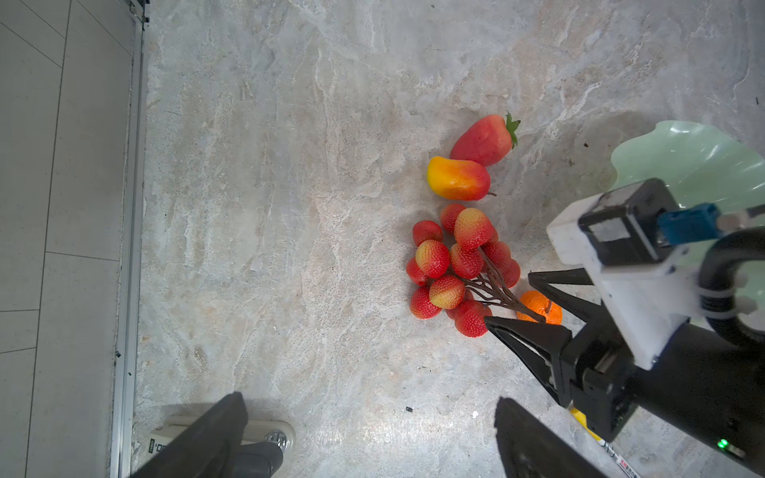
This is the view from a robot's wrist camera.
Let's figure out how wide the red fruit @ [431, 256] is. ~4.3 cm
